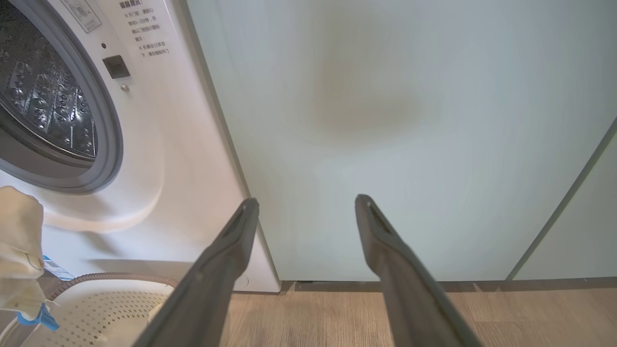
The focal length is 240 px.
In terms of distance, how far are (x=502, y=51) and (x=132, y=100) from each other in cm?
37.9

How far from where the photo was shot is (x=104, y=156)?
32.4 centimetres

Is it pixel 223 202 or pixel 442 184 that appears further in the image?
pixel 223 202

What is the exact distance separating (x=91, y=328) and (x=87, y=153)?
36.9 centimetres

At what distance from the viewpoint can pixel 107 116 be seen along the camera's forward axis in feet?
0.928

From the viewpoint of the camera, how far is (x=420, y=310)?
0.207 feet

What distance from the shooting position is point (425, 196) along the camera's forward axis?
0.304m

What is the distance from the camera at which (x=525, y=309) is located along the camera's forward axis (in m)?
0.443

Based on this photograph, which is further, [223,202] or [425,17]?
[223,202]

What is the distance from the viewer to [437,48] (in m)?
0.203

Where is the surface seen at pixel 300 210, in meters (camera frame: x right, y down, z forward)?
(-0.010, 0.053, 0.335)

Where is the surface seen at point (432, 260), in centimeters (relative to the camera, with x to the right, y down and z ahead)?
(20.6, 14.4, 38.8)

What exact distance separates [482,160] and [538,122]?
63 mm

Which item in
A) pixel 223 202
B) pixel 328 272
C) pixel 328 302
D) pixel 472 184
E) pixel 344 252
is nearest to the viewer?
pixel 472 184

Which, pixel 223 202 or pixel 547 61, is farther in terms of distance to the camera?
pixel 223 202

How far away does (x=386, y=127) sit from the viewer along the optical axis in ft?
0.822

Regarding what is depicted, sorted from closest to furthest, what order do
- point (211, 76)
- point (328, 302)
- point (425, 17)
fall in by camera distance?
point (425, 17)
point (211, 76)
point (328, 302)

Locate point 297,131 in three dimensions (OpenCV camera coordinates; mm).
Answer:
(-11, -46, 260)

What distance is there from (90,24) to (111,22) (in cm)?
4.5

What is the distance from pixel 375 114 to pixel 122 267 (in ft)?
1.911

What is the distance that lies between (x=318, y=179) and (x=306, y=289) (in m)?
0.336

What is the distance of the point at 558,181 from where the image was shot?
0.910 feet

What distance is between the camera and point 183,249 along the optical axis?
0.420 m
